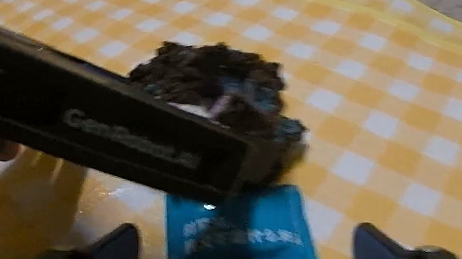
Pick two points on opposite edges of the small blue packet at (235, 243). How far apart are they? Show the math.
True size ~ 6.0 cm
Endpoints: (168, 253), (310, 234)
Size in pixels = sqrt((310 - 168)**2 + (253 - 234)**2) = 143 px
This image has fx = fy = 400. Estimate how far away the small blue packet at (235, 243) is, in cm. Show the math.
Depth = focal length * true size / size in pixels = 400 * 6.0 / 143 = 16.8 cm
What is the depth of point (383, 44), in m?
0.285
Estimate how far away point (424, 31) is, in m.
0.298
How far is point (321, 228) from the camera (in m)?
0.177
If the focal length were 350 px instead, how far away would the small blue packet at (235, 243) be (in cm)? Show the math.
Depth = focal length * true size / size in pixels = 350 * 6.0 / 143 = 14.7 cm
